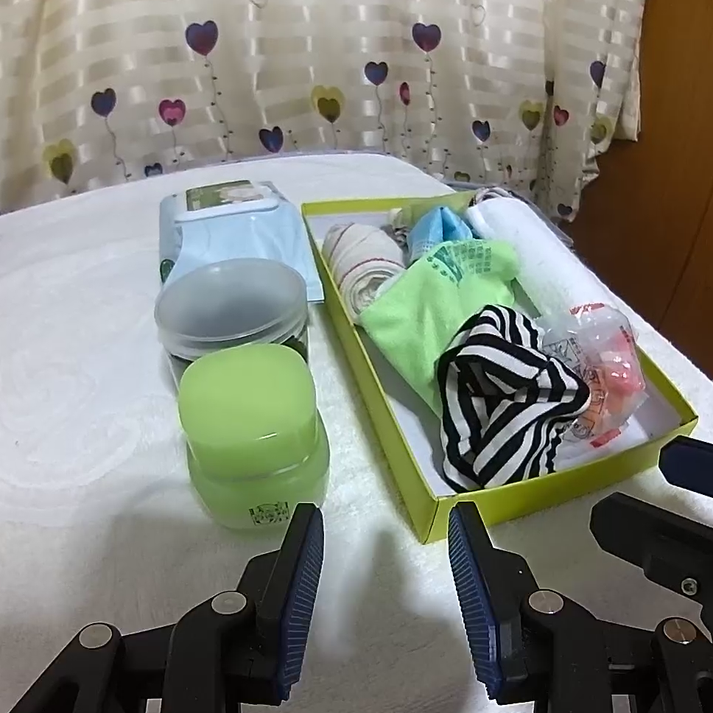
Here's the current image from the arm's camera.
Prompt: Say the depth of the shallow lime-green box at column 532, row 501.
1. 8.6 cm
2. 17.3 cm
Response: 2

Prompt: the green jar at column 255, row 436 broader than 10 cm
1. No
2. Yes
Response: 1

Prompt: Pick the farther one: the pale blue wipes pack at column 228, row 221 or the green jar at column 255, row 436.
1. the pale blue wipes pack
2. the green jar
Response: 1

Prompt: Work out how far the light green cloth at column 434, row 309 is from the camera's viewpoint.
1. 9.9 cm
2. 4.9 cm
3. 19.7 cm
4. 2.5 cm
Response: 3

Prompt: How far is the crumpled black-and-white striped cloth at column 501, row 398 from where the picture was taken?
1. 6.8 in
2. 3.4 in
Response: 1

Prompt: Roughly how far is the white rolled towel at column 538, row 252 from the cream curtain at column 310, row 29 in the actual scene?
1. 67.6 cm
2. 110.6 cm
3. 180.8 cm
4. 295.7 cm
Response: 1

